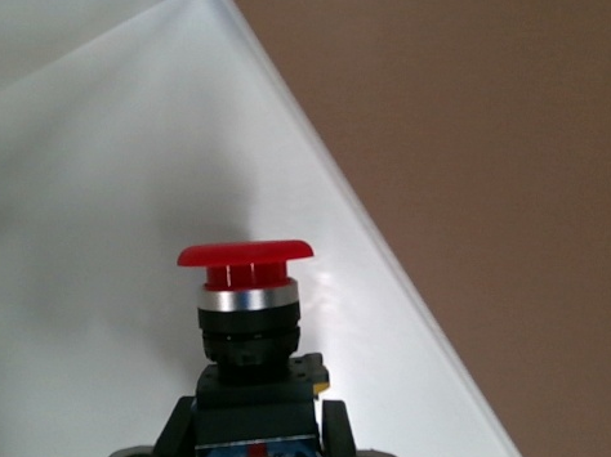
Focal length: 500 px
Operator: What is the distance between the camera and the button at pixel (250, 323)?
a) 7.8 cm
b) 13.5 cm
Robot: b) 13.5 cm
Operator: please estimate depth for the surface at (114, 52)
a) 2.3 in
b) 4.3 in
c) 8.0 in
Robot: c) 8.0 in
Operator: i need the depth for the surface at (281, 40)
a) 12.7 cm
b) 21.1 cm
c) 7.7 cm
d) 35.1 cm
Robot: d) 35.1 cm
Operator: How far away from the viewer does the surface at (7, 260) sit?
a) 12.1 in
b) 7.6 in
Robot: b) 7.6 in
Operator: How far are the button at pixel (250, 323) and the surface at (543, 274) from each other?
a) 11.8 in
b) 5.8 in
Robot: a) 11.8 in
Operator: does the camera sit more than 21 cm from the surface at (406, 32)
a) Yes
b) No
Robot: a) Yes
